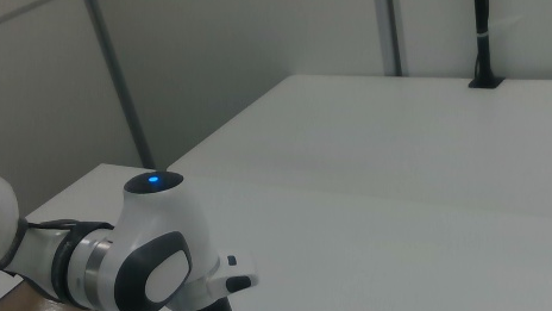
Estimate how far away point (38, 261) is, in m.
0.824
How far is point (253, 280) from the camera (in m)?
0.938
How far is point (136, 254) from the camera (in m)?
0.801
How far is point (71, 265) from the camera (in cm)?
81.8
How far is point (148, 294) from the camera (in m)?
0.808
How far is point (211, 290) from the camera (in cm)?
91.8
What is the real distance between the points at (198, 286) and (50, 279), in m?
0.173
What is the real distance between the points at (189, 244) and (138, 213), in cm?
7.8
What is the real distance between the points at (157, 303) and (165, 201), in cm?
11.7
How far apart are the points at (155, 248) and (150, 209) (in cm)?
4.7
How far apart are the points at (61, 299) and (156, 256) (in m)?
0.143
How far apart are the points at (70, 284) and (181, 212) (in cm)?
14.8
